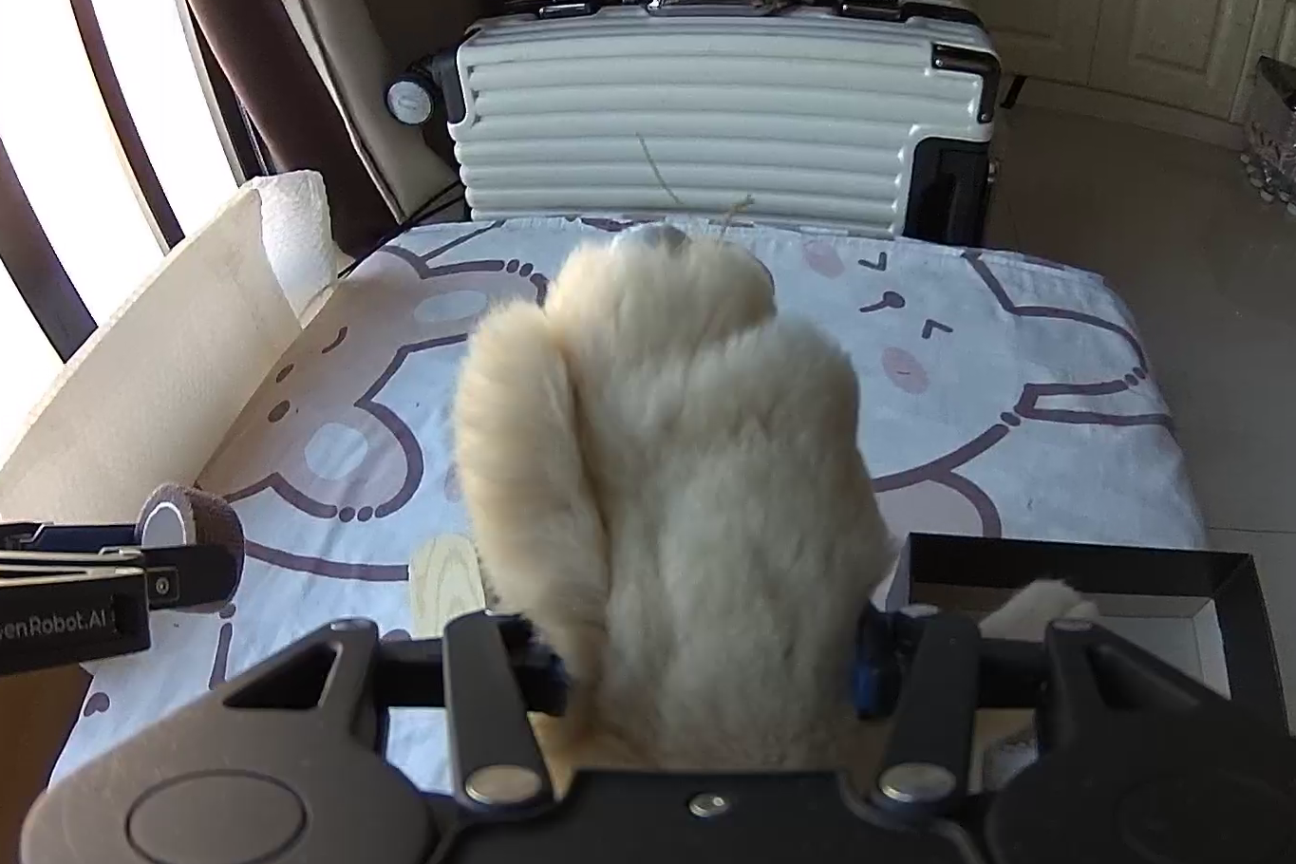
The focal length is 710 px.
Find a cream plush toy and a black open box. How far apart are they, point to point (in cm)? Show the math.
Cream plush toy: at (674, 471), depth ≈ 10.3 cm
Black open box: at (1177, 594), depth ≈ 32.1 cm
Gap in the image plane ≈ 27.9 cm
Depth gap = 32.1 - 10.3 = 21.8 cm
Straight-line distance = √(gap in the image plane² + depth gap²) = √(27.9² + 21.8²) = 35.4 cm
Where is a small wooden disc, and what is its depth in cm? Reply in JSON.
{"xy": [441, 585], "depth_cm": 36.0}
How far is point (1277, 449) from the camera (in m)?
0.629
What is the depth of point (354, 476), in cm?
44.7
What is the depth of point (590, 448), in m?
0.105
